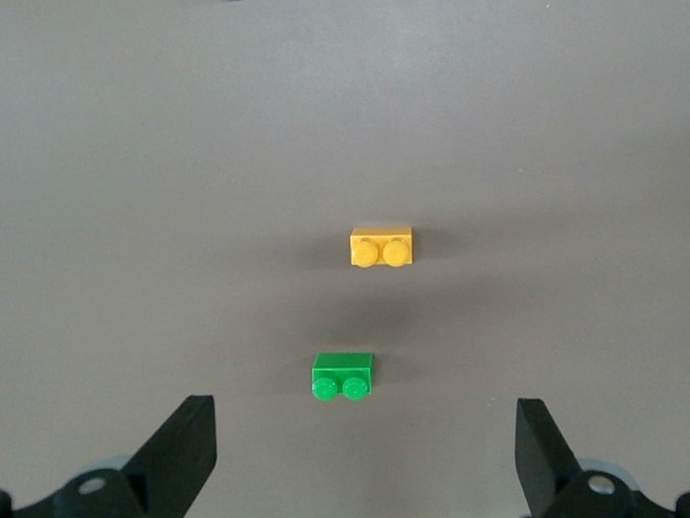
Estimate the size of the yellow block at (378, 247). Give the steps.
Actual size ≈ 6.0 cm
Endpoints: (350, 247), (411, 247)
Size in the image = 411 - 350 = 61 px
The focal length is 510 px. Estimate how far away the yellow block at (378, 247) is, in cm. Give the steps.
Depth = focal length * actual size / size in the image = 510 * 6.0 / 61 = 50.2 cm
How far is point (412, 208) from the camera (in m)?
0.545
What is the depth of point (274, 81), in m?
0.519
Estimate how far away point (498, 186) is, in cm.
54.1
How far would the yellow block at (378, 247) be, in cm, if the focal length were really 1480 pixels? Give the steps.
Depth = focal length * actual size / size in the image = 1480 * 6.0 / 61 = 145.6 cm
